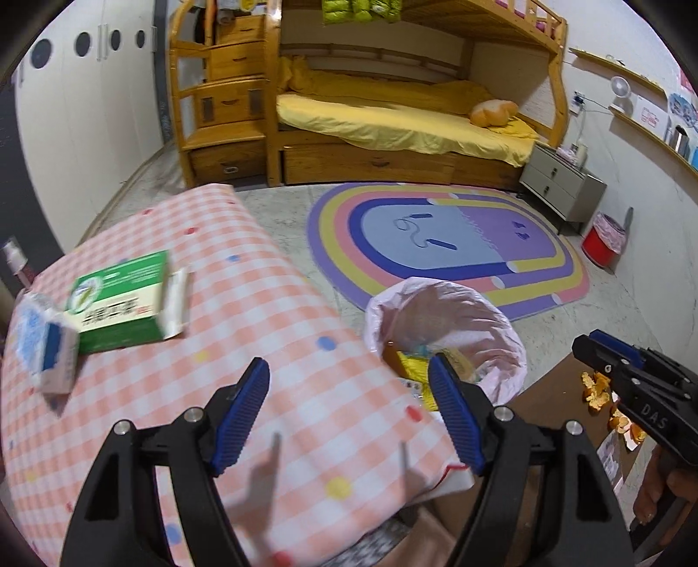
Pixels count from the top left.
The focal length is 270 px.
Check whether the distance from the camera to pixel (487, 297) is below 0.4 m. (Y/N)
N.

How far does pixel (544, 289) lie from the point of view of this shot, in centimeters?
Roughly 89.8 cm.

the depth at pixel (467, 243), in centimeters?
Roughly 103.0 cm.

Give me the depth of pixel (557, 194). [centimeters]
Roughly 115.5 cm.

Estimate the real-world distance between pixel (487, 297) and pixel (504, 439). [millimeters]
Roughly 893 mm.

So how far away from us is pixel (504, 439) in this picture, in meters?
Roughly 0.059 m.

